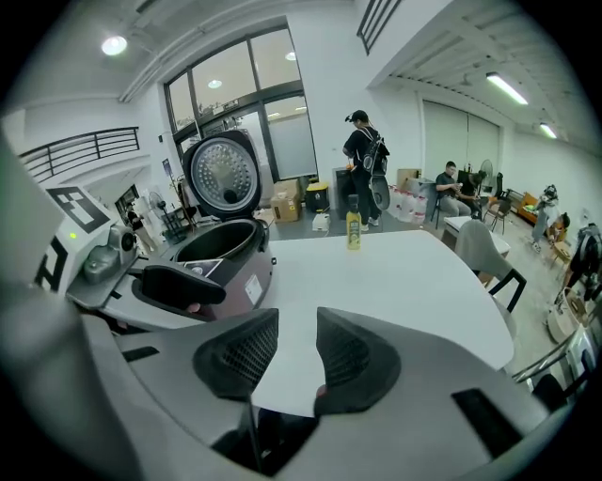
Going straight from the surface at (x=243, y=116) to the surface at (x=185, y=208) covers 2.53 m.
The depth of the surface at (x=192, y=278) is 0.14 m.
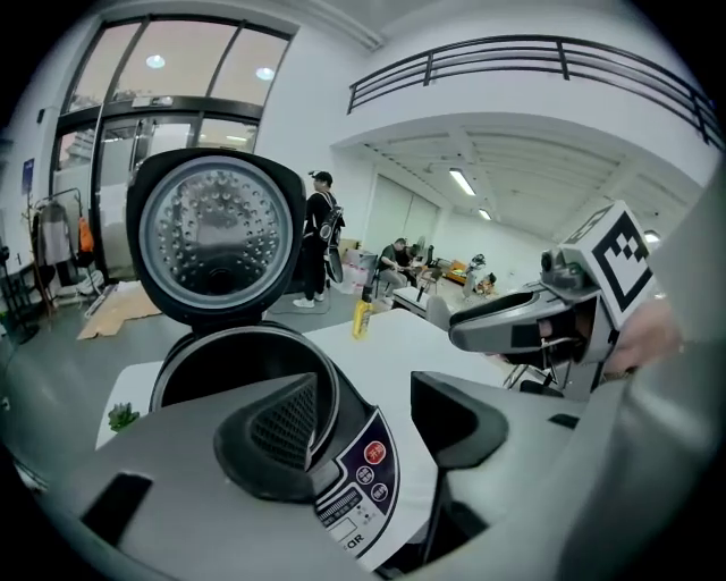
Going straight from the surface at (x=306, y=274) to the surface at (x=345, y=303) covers 0.79 m.
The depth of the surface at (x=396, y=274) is 3.17 m.
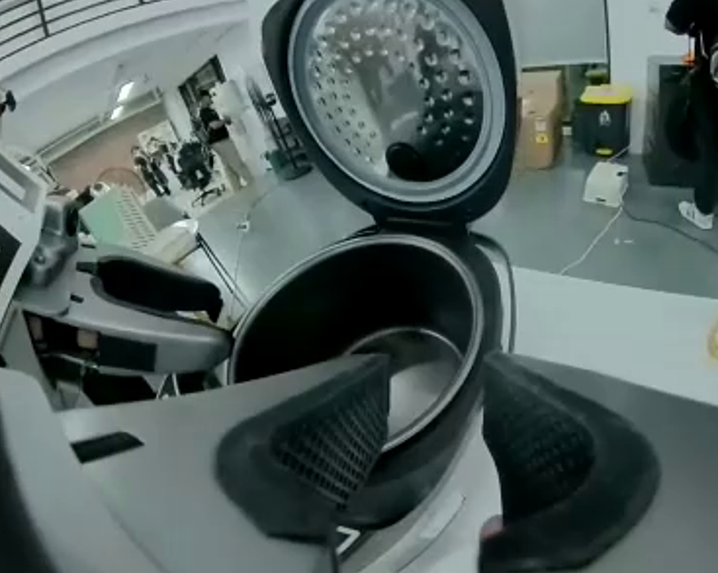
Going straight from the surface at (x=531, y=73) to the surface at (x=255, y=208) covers 3.26 m.
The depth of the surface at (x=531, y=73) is 1.83 m.
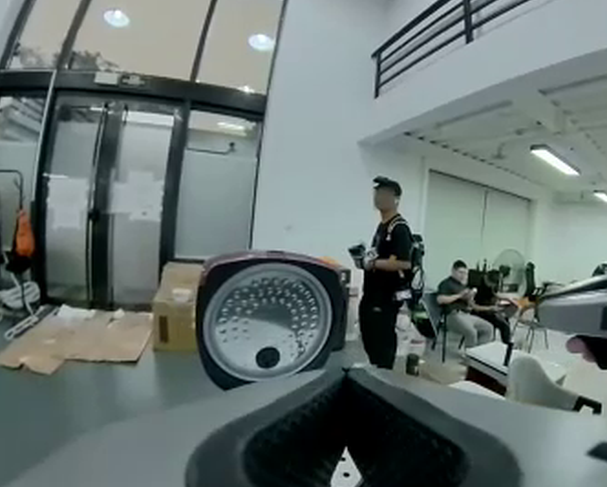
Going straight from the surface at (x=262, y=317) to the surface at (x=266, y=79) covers 3.51 m.
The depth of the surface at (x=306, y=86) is 3.11 m.
